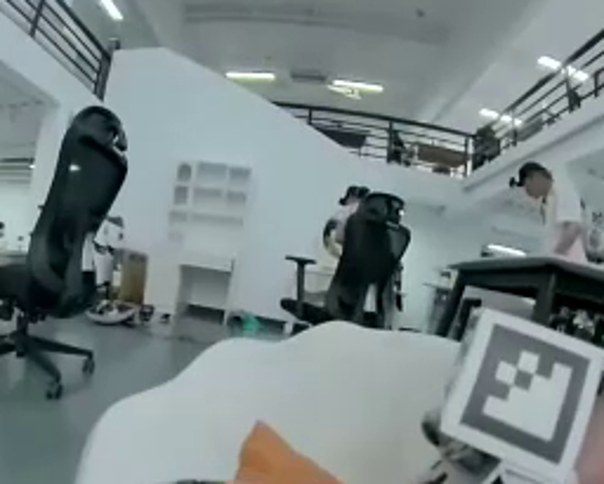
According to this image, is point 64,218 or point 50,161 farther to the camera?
point 50,161

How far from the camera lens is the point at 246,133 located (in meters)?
4.479

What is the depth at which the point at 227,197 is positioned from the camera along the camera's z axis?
429.1 centimetres

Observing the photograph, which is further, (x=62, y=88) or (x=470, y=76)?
(x=470, y=76)

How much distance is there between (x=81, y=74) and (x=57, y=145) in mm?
1352

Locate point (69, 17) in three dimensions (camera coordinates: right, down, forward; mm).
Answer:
(-2685, -3011, 3609)

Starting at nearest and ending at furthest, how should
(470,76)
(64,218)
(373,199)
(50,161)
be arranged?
(64,218), (373,199), (50,161), (470,76)

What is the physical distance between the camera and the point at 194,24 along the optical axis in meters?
7.158

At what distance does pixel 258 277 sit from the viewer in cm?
425.3

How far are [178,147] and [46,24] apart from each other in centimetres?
224.1

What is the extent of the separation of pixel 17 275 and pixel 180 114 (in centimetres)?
391.5

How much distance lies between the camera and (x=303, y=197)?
4.466m

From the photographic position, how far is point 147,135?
170.75 inches

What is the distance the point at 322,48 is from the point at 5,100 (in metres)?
6.455

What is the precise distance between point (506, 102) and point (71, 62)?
8893 millimetres

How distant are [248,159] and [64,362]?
346.9 cm

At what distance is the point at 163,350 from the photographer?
207.3cm

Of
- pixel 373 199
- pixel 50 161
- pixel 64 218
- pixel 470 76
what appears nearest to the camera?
pixel 64 218

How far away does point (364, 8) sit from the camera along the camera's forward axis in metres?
6.555

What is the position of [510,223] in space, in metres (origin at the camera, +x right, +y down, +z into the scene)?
(4.207, -0.472, 7.146)

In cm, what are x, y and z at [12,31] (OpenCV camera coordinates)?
(-261.8, -224.7, 257.7)

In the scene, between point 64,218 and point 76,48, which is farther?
point 76,48

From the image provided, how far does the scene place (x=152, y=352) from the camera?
1.943 m
